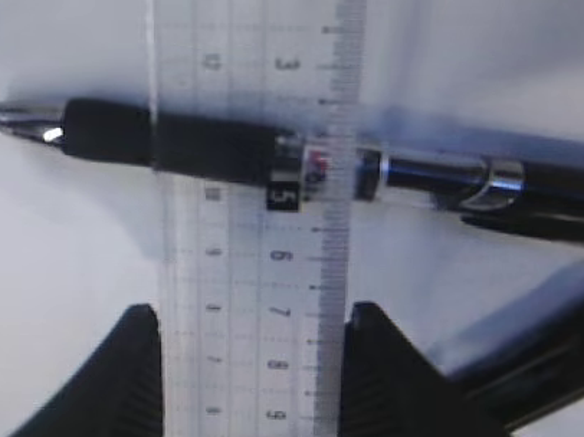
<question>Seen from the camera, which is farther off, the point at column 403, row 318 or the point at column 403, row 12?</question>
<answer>In terms of distance to the camera, between the point at column 403, row 318 and the point at column 403, row 12 the larger belongs to the point at column 403, row 318.</answer>
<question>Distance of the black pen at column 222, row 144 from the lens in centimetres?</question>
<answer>The image puts the black pen at column 222, row 144 at a depth of 12.4 cm.</answer>
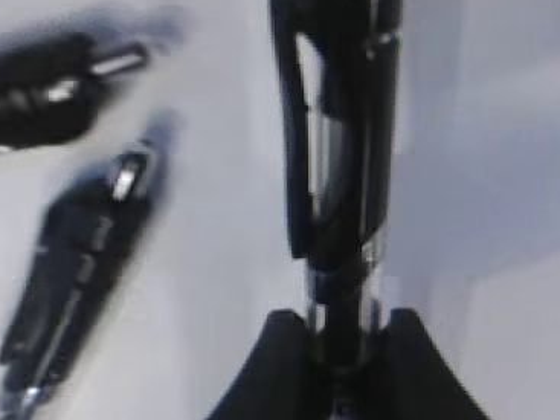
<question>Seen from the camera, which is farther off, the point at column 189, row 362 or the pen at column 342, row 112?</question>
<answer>In terms of distance to the camera, between the point at column 189, row 362 and the pen at column 342, row 112 the larger belongs to the point at column 189, row 362.</answer>
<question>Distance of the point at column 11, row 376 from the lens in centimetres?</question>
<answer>The image puts the point at column 11, row 376 at a depth of 15.4 cm.</answer>
